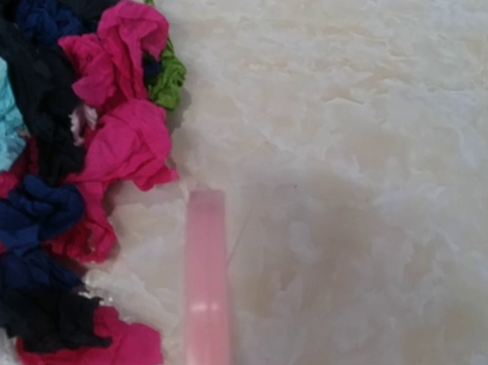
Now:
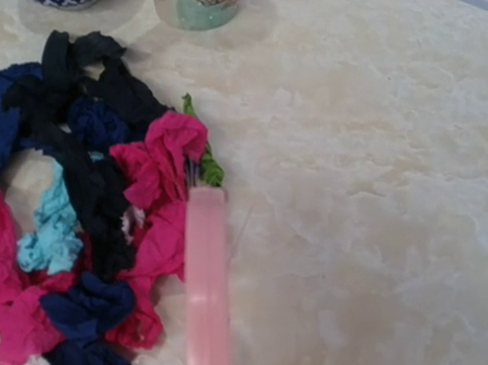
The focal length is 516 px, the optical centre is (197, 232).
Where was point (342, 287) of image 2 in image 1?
[316, 198]
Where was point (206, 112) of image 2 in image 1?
[168, 11]
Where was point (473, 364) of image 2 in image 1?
[456, 285]
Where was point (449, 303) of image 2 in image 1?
[431, 219]
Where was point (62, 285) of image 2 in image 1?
[3, 191]
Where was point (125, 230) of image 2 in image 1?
[74, 130]
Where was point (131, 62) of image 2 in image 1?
out of view
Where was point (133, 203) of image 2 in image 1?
[83, 100]
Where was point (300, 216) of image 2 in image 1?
[270, 121]
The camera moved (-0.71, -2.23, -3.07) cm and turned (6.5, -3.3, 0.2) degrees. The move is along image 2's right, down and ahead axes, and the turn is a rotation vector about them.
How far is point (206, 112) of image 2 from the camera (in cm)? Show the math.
Same point in image 1: (168, 11)
Lens distortion: too large to triangulate
Estimated depth ≈ 38.8 cm
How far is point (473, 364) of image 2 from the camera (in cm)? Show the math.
Same point in image 1: (456, 285)
Lens distortion: too large to triangulate
Estimated depth ≈ 30.3 cm
